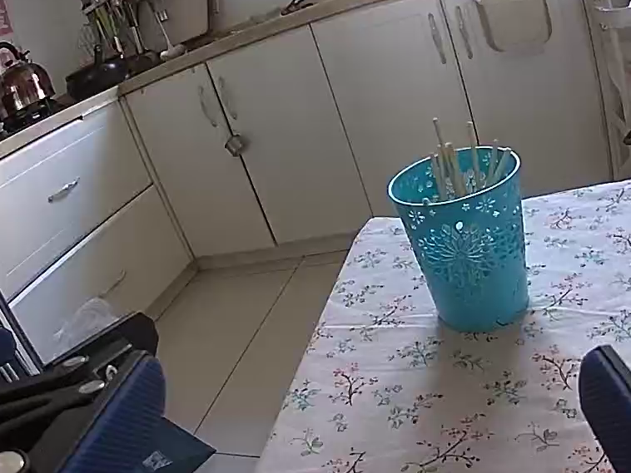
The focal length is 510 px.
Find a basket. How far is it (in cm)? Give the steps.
Location: (467, 243)
Edge pixels: (413, 250), (523, 237)
Span in pixels = sqrt((523 - 413)**2 + (250 - 237)**2) = 111 px
True span ~ 10.7 cm
Distance from the camera = focal length * true span / span in pixels = 510 * 10.7 / 111 = 49.2 cm
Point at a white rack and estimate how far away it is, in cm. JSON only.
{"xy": [615, 18], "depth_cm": 94.8}
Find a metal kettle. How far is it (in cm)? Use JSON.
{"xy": [23, 86], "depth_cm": 142.1}
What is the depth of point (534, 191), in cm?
146.0
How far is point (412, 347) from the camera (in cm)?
51.9
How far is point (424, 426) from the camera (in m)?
0.41
